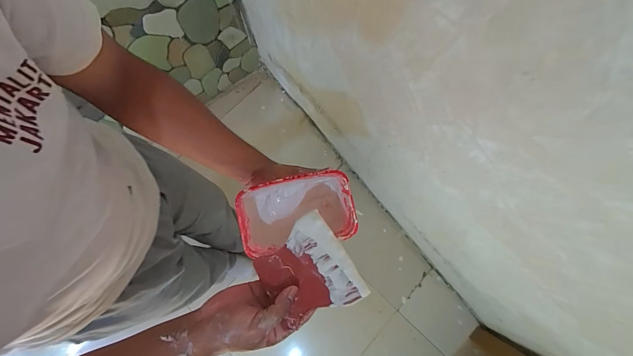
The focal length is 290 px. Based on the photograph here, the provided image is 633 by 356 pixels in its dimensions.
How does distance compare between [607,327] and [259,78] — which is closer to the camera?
[607,327]

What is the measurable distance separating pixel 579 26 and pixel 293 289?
42.2 centimetres

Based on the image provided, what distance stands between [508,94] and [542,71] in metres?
0.061

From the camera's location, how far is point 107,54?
32.6 centimetres

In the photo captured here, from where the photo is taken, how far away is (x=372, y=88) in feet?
2.454

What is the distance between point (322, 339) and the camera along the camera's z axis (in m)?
1.280

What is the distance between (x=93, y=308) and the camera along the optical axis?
466 millimetres

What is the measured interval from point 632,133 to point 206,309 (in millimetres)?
526

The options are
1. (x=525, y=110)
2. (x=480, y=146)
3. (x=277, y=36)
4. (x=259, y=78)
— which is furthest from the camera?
(x=259, y=78)

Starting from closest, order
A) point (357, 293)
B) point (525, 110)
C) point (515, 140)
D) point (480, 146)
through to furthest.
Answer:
point (357, 293) < point (525, 110) < point (515, 140) < point (480, 146)

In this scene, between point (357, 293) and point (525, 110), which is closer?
point (357, 293)

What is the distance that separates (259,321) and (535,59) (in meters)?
0.454

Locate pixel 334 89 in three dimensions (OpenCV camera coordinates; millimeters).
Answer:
(58, -285, 945)

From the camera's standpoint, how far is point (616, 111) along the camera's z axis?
1.079ft

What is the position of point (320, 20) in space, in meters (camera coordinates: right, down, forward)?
(0.011, -0.400, 0.747)

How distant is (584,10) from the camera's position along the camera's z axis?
11.62 inches

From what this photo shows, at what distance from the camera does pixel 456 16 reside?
41.4 cm

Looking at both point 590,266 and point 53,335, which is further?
point 590,266

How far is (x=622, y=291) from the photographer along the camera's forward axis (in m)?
0.492

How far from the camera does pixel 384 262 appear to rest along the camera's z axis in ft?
4.350

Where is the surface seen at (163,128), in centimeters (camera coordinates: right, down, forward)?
(-20.7, -6.7, 39.8)

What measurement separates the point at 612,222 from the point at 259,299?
505mm

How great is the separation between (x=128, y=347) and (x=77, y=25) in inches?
12.93
